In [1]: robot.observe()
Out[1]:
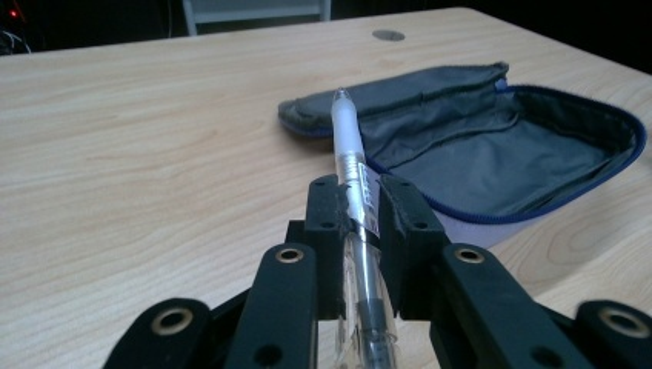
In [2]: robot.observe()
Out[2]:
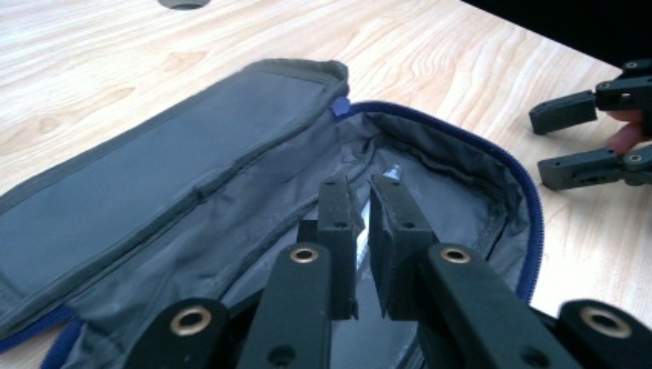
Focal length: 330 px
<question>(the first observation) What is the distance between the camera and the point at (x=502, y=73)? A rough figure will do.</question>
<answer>30 cm</answer>
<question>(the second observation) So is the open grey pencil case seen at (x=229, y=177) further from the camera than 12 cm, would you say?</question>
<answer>Yes</answer>
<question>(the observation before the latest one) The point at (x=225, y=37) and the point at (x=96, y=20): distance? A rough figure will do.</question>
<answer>117 cm</answer>
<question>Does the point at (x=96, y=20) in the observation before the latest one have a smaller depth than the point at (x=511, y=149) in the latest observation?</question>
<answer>No</answer>
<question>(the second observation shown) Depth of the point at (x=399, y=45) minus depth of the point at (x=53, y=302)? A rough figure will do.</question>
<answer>20 cm</answer>
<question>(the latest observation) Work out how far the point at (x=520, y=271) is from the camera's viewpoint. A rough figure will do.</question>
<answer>14 cm</answer>
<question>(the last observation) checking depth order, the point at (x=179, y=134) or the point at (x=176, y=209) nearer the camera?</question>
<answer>The point at (x=176, y=209)</answer>
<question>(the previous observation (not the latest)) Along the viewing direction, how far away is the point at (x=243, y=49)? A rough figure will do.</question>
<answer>43 cm</answer>
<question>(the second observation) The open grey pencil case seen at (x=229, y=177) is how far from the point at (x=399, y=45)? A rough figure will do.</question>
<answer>24 cm</answer>
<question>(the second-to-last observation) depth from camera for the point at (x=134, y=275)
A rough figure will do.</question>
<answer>18 cm</answer>
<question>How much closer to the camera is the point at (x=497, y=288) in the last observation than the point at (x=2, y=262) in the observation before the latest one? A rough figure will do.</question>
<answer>12 cm</answer>
